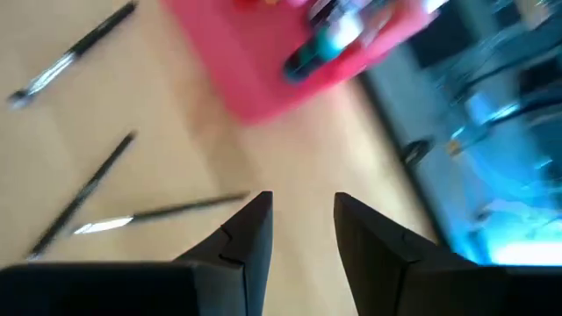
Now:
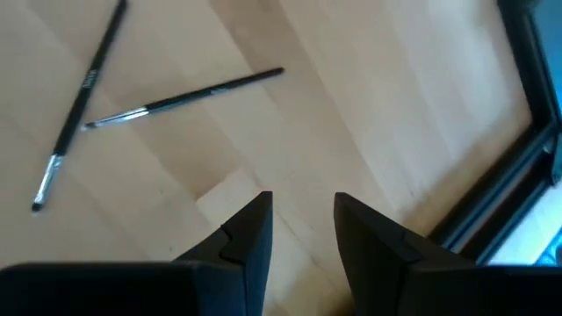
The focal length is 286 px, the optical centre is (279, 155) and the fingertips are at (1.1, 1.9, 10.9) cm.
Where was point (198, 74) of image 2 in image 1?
[178, 190]
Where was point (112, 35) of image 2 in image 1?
[112, 161]
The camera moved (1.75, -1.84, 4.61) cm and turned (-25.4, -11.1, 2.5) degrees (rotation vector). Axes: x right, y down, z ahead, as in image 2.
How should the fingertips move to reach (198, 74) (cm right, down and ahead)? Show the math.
In image 1: (178, 190)
Lens distortion: small
With the camera's turn undone = (178, 190) rotated by (25.4, 11.1, -2.5) degrees = (234, 64)
Shift in x = 234 - 198 = 36 px
Pixels from centre = 234 - 279 = -45 px
Depth = (focal length * move right - pixels from centre * move ahead) / shift = (286 * 1.75 - (-45) * 4.61) / 36 = (500.5 - (-207.45)) / 36 = 707.95 / 36 = 19.7 cm
Right of the camera = (x - centre x) * depth / focal length = (198 - 279) * 19.7 / 286 = -5.6 cm
Down from the camera = (y - centre y) * depth / focal length = (74 - 155) * 19.7 / 286 = -5.6 cm
Offset = (right, down, depth) - fingertips = (-5.6, -5.6, 19.7) - (1.1, 1.9, 10.9) = (-6.7, -7.5, 8.8) cm
Between the fingers? no
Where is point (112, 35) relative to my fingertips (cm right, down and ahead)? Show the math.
In image 1: (112, 161)
Lens distortion: small
With the camera's turn undone = (112, 161) rotated by (25.4, 11.1, -2.5) degrees = (167, 38)
Shift in x = 167 - 112 = 55 px
Pixels from centre = 167 - 279 = -112 px
Depth = (focal length * move right - pixels from centre * move ahead) / shift = (286 * 1.75 - (-112) * 4.61) / 55 = (500.5 - (-516.32)) / 55 = 1016.82 / 55 = 18.5 cm
Right of the camera ≈ -10.9 cm
Down from the camera ≈ -7.9 cm
Offset = (right, down, depth) - fingertips = (-10.9, -7.9, 18.5) - (1.1, 1.9, 10.9) = (-12.0, -9.8, 7.6) cm
Between the fingers? no
